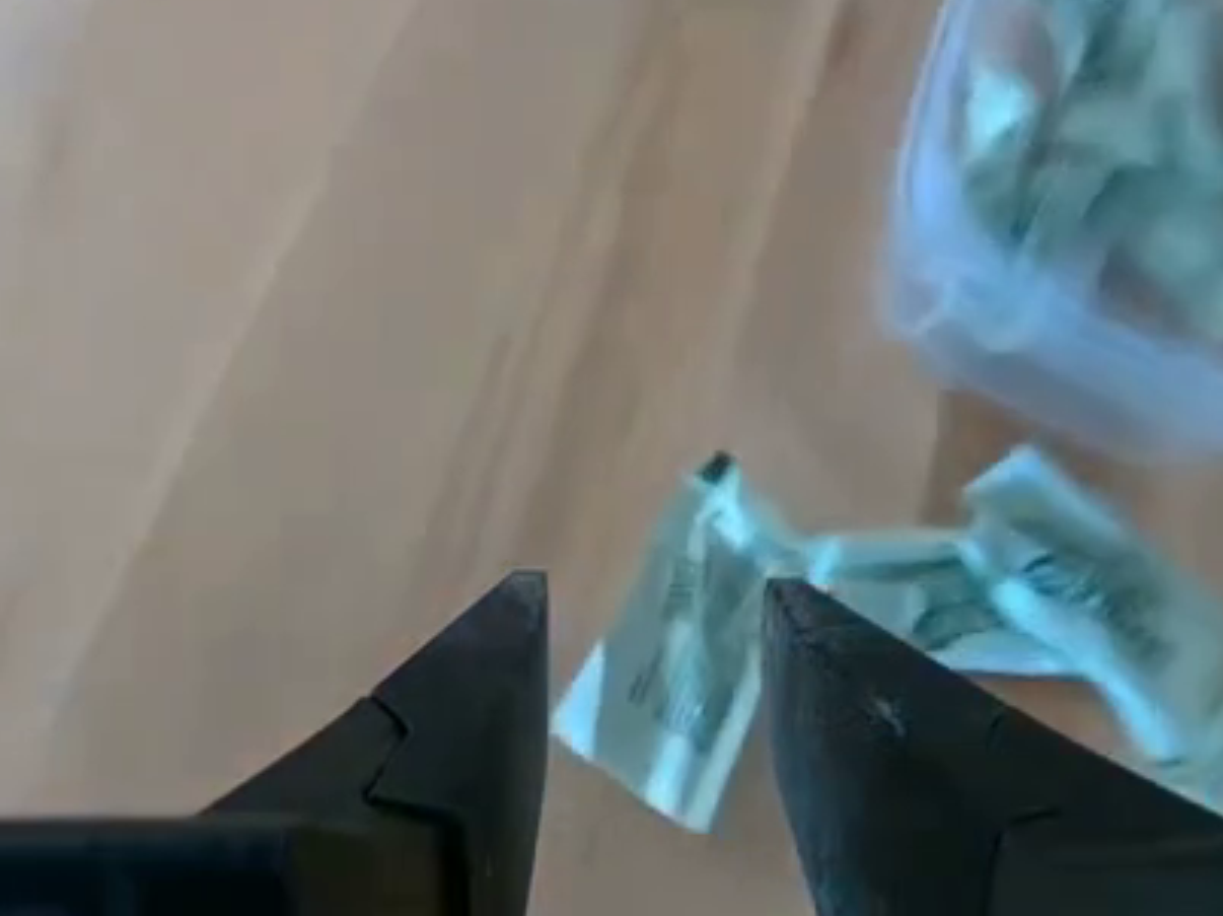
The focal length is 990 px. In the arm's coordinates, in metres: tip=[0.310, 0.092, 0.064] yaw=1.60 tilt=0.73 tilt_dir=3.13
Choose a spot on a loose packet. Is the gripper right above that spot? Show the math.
Loose packet: pixel (670, 649)
Spot straight below the gripper: (626, 711)
Error right in the picture ≈ 0.008 m
Error up in the picture ≈ 0.010 m
Picture right, in the arm's axes = (cos(yaw), sin(yaw)) = (cos(1.60), sin(1.60)) = (-0.029, 1.000)
Picture up, in the arm's axes = (-sin(yaw), cos(yaw)) = (-1.000, -0.029)
Move = error right · picture right + error up · picture up = 0.008 · (-0.029, 1.000) + 0.010 · (-1.000, -0.029) = (-0.010, 0.008) m
Target = tip + move = (0.310, 0.092) + (-0.010, 0.008) = (0.300, 0.100) m
Distance to move = √((-0.010)² + 0.008²) = 0.013 m
Lined up (within 0.02 m)? 0.013 < 0.02, so yes
